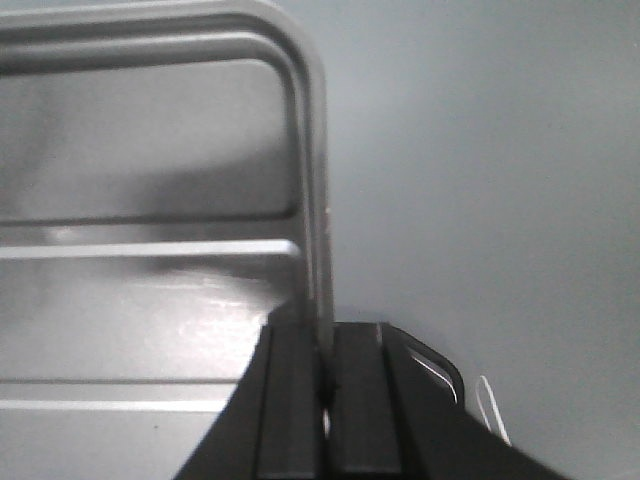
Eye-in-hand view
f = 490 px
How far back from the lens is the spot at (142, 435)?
0.155 m
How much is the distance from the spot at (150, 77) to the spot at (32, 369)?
0.097 m
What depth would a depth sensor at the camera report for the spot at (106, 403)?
0.152 m
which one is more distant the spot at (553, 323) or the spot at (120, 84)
the spot at (553, 323)
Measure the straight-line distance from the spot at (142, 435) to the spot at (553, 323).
1.012 m
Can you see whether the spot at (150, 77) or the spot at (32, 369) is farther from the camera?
the spot at (32, 369)
